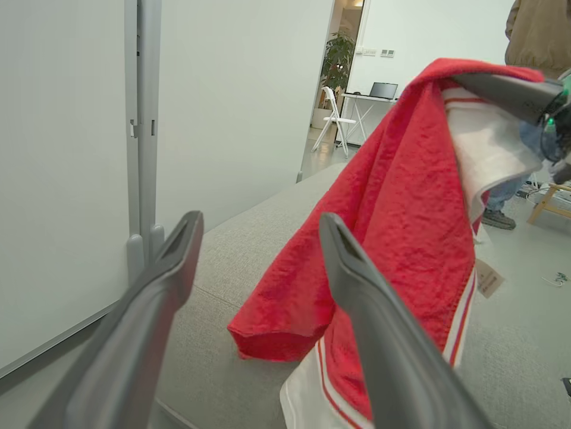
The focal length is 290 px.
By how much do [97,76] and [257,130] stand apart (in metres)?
0.586

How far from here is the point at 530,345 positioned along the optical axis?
36.2 centimetres

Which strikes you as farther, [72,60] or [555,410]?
[72,60]

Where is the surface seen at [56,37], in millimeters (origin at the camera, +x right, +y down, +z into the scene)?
(-346, -269, 382)

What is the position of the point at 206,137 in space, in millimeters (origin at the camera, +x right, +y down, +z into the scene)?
(-215, -211, 772)

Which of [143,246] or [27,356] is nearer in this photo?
[27,356]

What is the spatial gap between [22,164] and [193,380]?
1.351 ft

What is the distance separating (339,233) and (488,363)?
34.1 cm

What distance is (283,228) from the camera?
52.5cm

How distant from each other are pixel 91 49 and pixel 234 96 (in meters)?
0.434

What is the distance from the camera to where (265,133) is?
41.71 inches

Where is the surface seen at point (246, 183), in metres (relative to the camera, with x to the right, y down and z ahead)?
(-0.141, -0.113, 1.046)

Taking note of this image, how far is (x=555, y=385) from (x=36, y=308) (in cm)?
76.0

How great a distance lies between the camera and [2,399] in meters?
0.462

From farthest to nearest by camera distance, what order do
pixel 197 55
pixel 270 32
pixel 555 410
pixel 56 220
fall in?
pixel 270 32 → pixel 197 55 → pixel 56 220 → pixel 555 410

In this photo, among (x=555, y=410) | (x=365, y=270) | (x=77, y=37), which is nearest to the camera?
(x=365, y=270)

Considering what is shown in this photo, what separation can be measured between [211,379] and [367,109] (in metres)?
4.170

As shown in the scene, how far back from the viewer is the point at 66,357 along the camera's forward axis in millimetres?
569

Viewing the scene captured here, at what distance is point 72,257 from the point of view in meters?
0.517

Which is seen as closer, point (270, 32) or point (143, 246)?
point (143, 246)

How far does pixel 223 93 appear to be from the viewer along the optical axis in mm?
777

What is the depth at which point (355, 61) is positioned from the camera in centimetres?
388.3

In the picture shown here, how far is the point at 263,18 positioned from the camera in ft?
2.701
